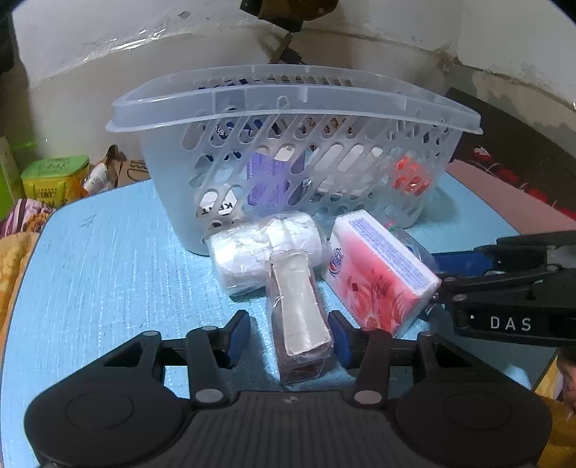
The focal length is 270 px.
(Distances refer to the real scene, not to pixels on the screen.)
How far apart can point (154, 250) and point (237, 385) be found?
142 millimetres

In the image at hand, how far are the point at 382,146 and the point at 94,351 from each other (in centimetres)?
24.9

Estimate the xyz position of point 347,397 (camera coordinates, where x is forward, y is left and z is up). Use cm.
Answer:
(6.0, -1.5, -3.6)

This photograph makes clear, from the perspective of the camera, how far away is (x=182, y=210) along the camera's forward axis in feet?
0.573

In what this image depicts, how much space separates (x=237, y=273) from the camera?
158 millimetres

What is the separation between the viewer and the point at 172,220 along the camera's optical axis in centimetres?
19.0

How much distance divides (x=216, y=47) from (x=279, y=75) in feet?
2.246

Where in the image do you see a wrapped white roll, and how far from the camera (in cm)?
(259,248), 16.2 cm

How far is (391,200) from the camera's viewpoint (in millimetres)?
216

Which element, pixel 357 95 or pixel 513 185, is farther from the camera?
pixel 513 185

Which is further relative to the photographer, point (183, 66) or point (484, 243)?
point (183, 66)

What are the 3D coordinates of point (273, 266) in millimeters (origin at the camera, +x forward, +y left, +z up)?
(144, 8, -6)

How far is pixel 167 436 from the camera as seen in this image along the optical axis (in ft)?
0.140

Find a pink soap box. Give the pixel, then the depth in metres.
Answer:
(378, 273), 0.140 metres

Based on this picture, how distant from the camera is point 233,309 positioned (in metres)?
0.178

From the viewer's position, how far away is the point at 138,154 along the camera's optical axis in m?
0.837

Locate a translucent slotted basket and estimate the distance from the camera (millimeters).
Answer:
(288,107), 123 millimeters

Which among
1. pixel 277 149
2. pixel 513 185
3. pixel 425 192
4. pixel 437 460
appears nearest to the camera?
pixel 437 460

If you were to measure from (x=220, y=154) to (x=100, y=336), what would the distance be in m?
0.152

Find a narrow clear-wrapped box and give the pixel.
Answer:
(300,316)

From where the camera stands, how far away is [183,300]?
0.181m
